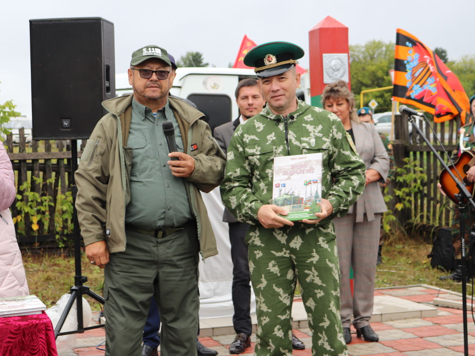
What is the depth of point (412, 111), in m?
4.070
